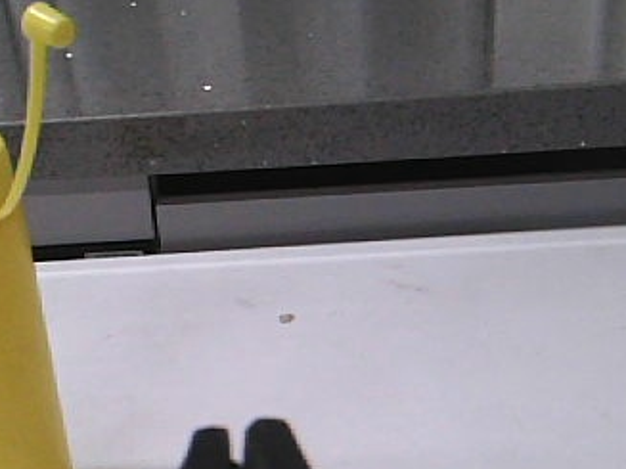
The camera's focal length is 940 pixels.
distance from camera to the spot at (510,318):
51.6 centimeters
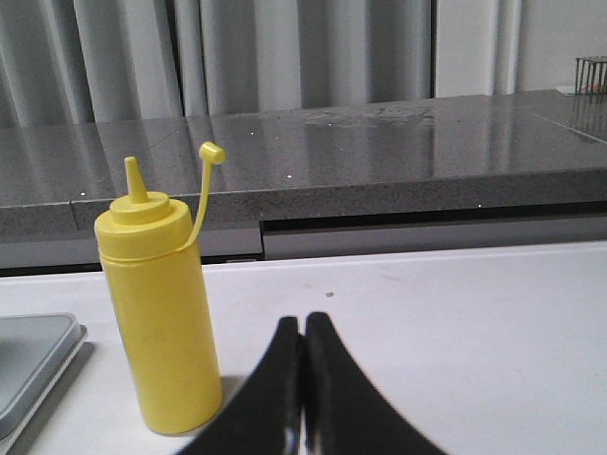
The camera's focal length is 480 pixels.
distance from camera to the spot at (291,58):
112.6 centimeters
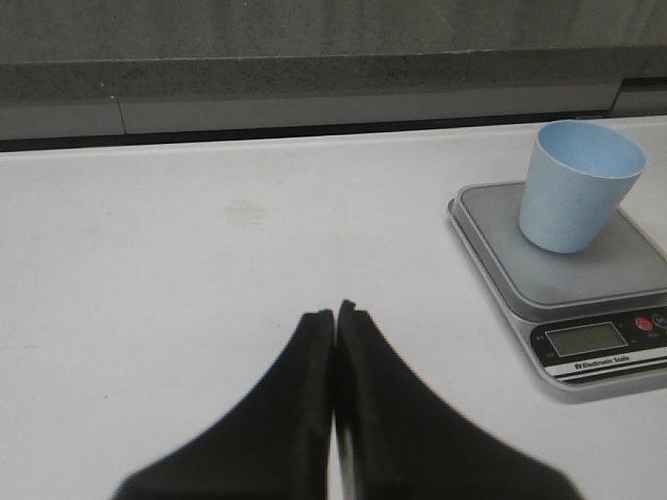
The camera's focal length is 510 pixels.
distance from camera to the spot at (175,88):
52.4 centimeters
